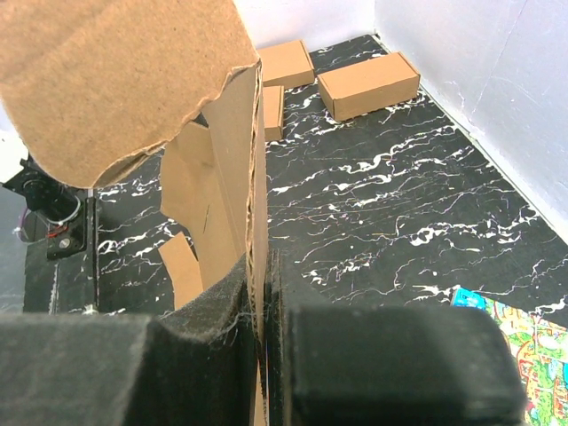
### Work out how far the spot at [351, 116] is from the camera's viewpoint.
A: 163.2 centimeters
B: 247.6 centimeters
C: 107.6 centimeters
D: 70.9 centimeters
D

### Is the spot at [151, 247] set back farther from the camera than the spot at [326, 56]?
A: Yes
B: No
B

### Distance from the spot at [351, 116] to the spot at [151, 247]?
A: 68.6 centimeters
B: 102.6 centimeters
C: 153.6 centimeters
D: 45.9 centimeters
D

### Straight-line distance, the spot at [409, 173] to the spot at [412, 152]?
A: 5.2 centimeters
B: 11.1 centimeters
A

